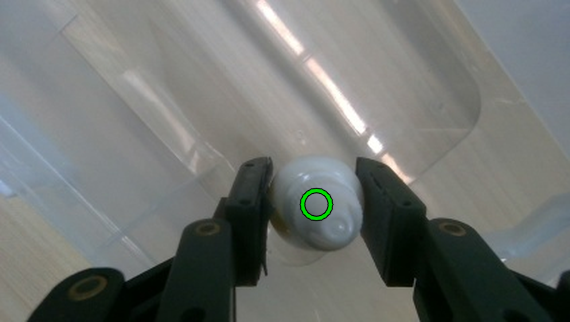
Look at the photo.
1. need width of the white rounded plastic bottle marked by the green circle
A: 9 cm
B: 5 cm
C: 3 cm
C
